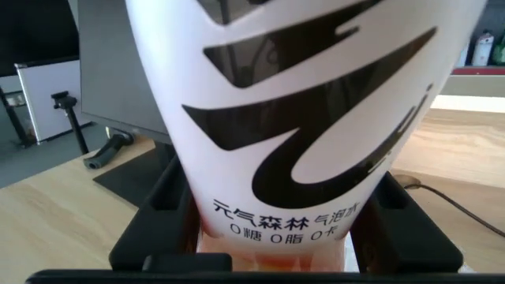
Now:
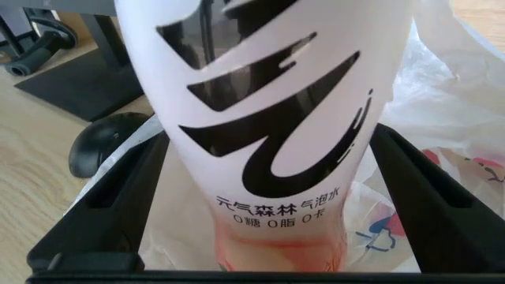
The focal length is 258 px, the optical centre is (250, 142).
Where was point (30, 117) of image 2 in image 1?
[104, 205]
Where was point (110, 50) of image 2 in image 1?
[168, 155]
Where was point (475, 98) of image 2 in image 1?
hidden
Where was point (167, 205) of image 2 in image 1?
out of view
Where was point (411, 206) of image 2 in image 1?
on the gripper
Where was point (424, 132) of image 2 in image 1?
hidden
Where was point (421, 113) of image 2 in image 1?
hidden
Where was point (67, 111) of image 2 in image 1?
[133, 202]
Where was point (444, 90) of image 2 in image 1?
hidden
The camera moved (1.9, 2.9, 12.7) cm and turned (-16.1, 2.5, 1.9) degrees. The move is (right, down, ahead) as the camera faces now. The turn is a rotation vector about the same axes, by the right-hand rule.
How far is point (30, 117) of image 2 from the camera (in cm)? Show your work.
In image 1: (104, 205)
Lens distortion: small
Without the rotation = (104, 205) rotated by (16.1, -2.5, -1.9) degrees = (95, 137)
Parallax in x = 95 - 30 = 65 px
Pixels from centre = 95 - 250 = -155 px
Depth = (focal length * move right - pixels from centre * move ahead) / parallax = (258 * 1.9 - (-155) * 12.7) / 65 = (490.2 - (-1968.5)) / 65 = 2458.7 / 65 = 37.8 cm
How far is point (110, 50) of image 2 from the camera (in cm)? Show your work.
In image 1: (168, 155)
Lens distortion: small
Without the rotation = (168, 155) rotated by (16.1, -2.5, -1.9) degrees = (152, 84)
Parallax in x = 152 - 110 = 42 px
Pixels from centre = 152 - 250 = -98 px
Depth = (focal length * move right - pixels from centre * move ahead) / parallax = (258 * 1.9 - (-98) * 12.7) / 42 = (490.2 - (-1244.6)) / 42 = 1734.8 / 42 = 41.3 cm
